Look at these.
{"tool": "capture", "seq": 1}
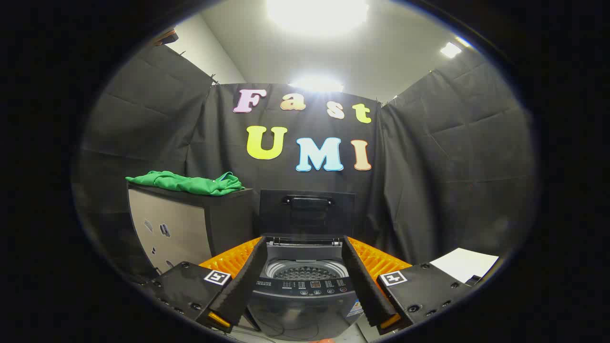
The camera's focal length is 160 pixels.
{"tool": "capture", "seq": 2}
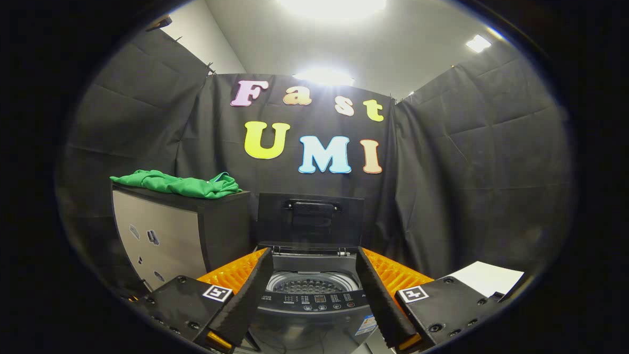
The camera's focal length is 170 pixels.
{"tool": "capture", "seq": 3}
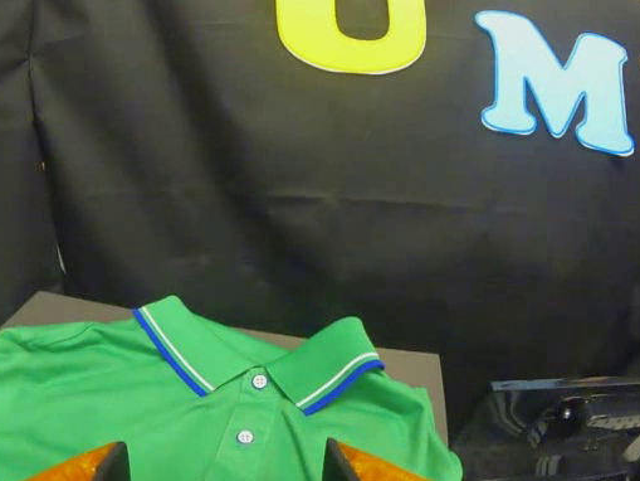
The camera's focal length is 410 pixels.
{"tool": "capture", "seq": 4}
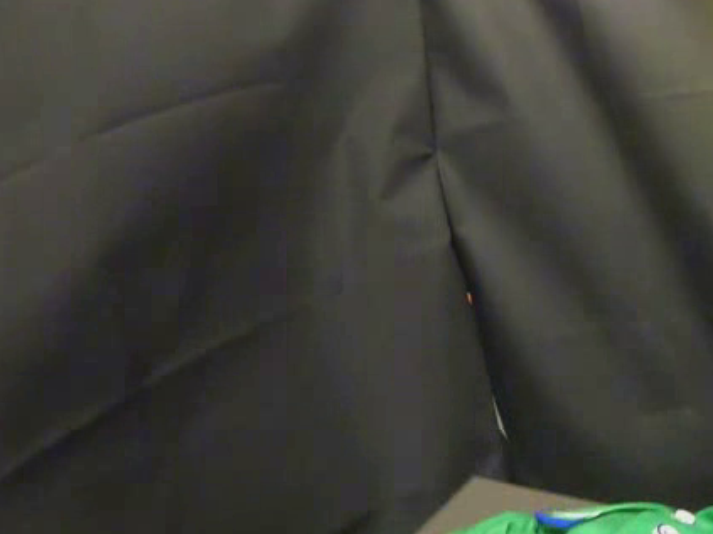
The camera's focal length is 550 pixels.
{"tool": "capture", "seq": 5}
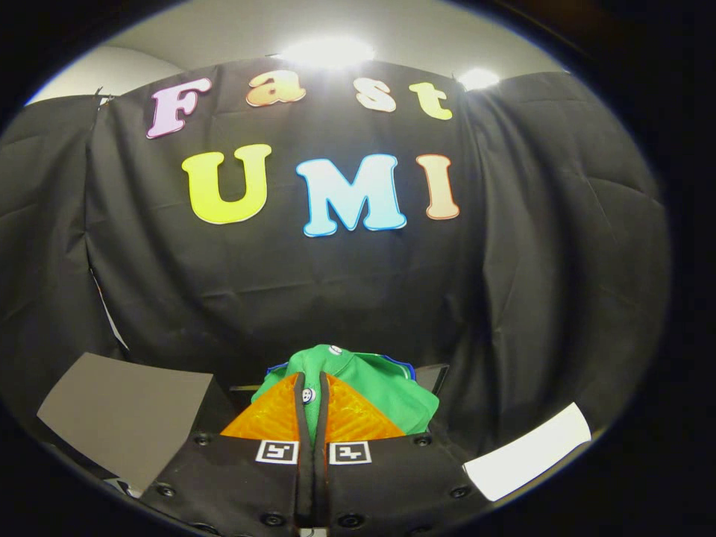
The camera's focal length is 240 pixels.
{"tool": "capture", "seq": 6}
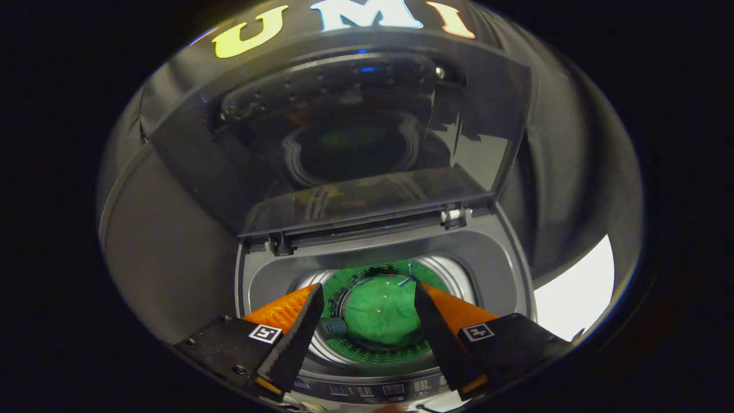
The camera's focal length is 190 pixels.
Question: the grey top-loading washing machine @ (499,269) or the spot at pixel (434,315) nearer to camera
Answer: the spot at pixel (434,315)

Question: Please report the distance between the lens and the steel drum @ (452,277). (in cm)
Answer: roughly 27.2 centimetres

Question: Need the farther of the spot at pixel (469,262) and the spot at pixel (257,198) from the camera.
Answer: the spot at pixel (469,262)

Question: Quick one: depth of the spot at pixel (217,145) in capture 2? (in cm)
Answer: roughly 106.4 centimetres

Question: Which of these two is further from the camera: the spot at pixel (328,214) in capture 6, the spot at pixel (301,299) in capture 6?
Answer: the spot at pixel (328,214) in capture 6

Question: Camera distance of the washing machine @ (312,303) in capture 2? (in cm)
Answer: roughly 27.7 centimetres

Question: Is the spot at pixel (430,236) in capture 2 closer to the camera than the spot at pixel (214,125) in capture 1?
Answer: yes

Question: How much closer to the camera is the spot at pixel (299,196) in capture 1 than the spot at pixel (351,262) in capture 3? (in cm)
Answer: 31.4 centimetres

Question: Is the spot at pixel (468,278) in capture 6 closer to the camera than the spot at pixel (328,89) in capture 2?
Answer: yes

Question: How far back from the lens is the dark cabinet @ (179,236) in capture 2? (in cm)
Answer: roughly 26.6 centimetres

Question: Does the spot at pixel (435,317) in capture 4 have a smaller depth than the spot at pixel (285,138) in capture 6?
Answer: no

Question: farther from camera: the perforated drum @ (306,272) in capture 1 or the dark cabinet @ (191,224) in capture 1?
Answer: the perforated drum

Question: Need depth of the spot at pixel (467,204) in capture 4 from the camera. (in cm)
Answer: roughly 86.7 centimetres

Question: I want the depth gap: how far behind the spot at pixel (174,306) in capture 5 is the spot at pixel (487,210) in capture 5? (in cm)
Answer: roughly 13.9 centimetres

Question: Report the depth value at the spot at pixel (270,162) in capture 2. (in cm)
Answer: roughly 115.4 centimetres

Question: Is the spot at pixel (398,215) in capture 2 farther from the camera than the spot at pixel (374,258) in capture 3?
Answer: yes

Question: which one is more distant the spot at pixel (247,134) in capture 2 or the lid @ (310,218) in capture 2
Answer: the spot at pixel (247,134) in capture 2

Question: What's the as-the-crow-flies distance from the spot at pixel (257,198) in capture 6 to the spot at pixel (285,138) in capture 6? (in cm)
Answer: roughly 8.7 centimetres

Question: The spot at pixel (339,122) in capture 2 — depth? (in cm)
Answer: roughly 126.0 centimetres

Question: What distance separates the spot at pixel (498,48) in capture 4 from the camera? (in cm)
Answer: roughly 79.4 centimetres

